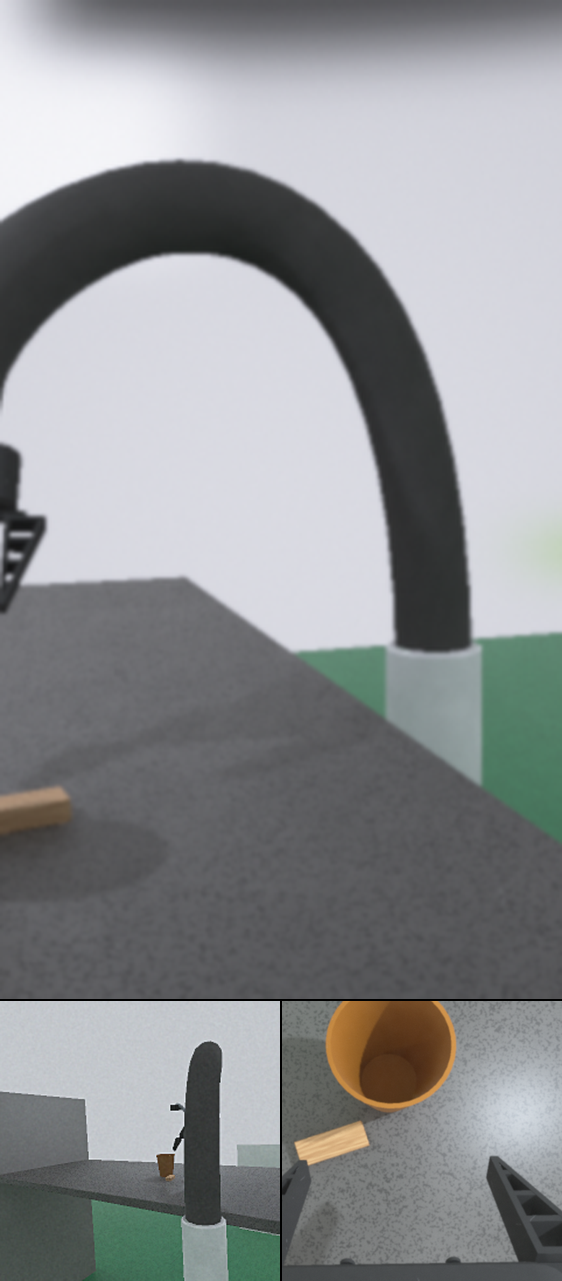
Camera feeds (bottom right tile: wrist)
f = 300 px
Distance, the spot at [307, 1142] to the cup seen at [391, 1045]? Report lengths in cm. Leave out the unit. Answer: 11.4
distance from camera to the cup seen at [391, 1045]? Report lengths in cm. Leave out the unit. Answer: 26.6
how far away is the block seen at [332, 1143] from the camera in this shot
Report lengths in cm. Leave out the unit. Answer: 26.0
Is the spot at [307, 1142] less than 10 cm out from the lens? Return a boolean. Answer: False
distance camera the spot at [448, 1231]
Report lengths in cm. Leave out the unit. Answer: 28.2
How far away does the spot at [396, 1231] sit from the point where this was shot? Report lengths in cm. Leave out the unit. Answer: 27.6
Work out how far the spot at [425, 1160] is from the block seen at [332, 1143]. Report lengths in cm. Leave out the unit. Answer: 8.6
